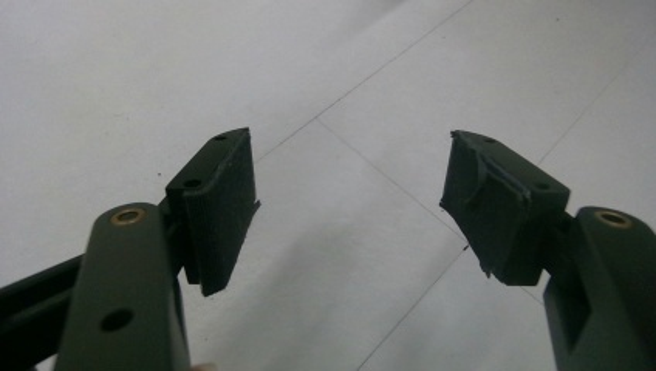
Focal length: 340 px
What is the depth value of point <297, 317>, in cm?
It's about 12.6 cm away.

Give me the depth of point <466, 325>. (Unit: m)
About 0.122 m from the camera.

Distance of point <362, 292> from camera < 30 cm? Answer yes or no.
yes

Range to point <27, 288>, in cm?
Depth: 6.3 cm.

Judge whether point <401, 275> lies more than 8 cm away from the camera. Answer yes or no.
yes

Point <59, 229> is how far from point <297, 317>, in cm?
Around 11.2 cm, point to point.

